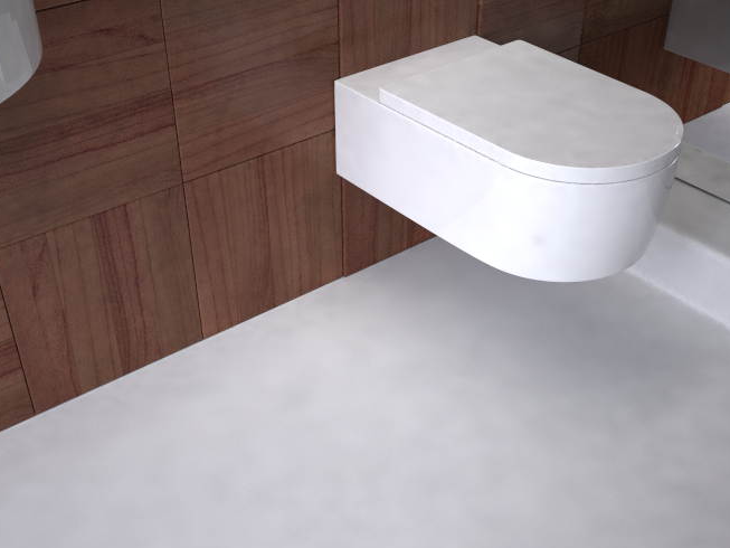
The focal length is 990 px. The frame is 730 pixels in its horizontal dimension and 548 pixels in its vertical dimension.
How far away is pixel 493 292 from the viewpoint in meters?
1.89

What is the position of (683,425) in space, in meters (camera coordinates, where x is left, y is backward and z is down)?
(-0.51, -1.58, 0.24)

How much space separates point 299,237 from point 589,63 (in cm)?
73

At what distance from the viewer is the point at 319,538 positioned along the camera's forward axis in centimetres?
139

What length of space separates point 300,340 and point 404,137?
1.38ft

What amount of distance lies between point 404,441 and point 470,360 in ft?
0.77

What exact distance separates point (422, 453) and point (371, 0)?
746mm

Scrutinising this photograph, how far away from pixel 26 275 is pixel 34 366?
0.54 feet

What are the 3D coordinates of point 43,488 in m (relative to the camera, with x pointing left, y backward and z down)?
(0.48, -1.47, 0.32)

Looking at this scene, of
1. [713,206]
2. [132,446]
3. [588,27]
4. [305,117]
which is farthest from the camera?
[588,27]

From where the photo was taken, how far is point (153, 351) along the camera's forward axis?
170 centimetres

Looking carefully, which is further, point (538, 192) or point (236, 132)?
point (236, 132)

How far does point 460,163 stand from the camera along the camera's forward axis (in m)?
1.50

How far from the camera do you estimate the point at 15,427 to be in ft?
5.19

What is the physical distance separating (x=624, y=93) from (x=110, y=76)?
79 cm

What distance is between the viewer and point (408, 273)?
6.37 feet

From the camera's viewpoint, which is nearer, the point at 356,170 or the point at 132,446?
the point at 132,446

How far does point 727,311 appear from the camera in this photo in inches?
70.6

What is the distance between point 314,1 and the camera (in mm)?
1593

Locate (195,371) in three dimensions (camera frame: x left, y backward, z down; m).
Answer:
(0.29, -1.70, 0.17)

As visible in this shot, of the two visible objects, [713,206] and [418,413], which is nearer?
[418,413]

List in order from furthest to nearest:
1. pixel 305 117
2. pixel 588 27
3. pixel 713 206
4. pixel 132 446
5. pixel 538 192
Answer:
pixel 588 27
pixel 713 206
pixel 305 117
pixel 132 446
pixel 538 192

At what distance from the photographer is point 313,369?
1700 mm
